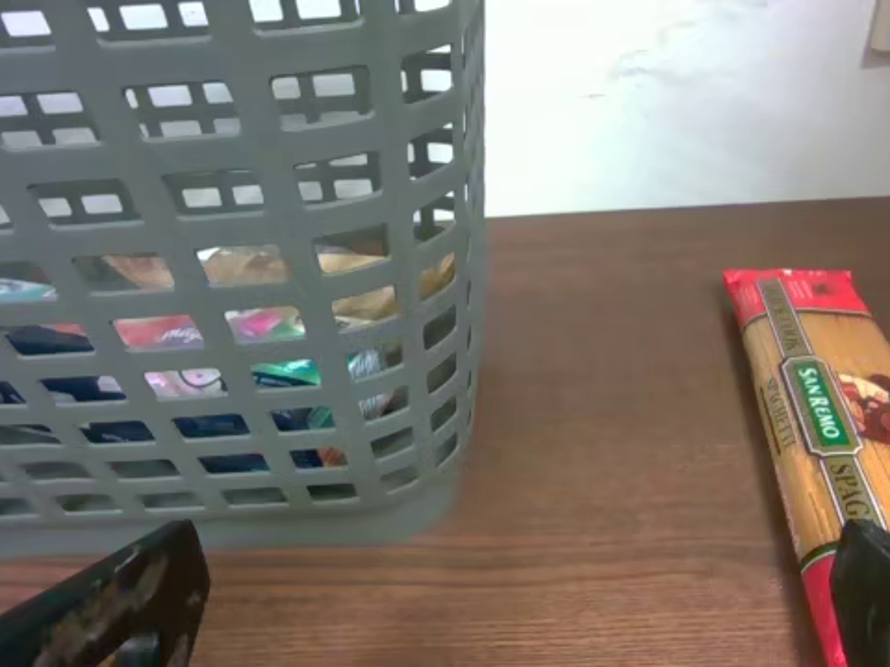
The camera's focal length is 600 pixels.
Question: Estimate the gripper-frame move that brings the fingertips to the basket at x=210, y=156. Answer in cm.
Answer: left by 8.4 centimetres, then up by 4.7 centimetres, then forward by 9.2 centimetres

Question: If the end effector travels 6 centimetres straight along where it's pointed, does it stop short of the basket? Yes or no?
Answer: yes

